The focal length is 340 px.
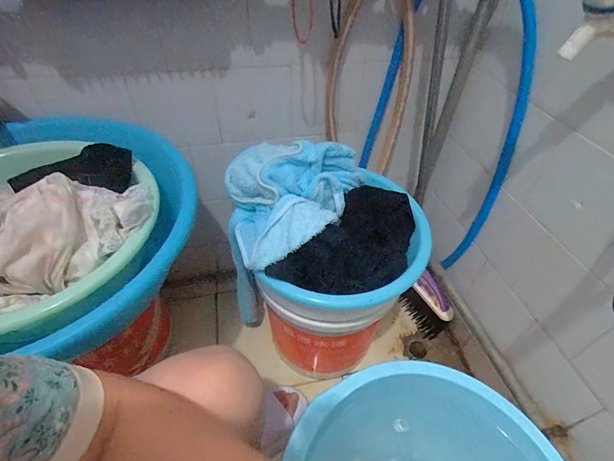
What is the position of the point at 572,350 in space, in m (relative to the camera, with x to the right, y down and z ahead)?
(0.431, 0.195, 0.543)

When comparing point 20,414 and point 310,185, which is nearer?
point 20,414

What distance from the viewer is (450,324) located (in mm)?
846

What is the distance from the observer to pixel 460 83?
691mm

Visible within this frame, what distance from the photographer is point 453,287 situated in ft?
2.62

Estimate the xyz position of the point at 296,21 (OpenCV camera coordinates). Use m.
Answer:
(-0.018, -0.350, 0.562)

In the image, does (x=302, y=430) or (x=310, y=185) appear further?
(x=310, y=185)

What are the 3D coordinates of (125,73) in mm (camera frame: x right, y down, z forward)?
(-298, -257, 549)

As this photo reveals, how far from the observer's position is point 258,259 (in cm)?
50.4

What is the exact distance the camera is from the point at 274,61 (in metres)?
0.65

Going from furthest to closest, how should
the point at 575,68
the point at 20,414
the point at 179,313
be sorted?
1. the point at 179,313
2. the point at 575,68
3. the point at 20,414

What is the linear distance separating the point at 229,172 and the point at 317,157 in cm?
15.5

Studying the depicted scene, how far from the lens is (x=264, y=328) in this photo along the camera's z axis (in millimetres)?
995

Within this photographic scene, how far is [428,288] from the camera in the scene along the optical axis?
871 millimetres

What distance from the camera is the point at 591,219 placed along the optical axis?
488 mm

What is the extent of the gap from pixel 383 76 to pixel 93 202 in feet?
1.88

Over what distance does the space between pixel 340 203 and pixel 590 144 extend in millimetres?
368

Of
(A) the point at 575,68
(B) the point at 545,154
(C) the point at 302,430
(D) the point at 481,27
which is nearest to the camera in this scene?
(C) the point at 302,430

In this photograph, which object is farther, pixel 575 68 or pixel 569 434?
pixel 569 434

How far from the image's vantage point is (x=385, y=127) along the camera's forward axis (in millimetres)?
759

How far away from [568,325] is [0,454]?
0.70 meters

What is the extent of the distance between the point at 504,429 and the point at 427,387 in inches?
3.87

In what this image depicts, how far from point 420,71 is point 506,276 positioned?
44.5 centimetres
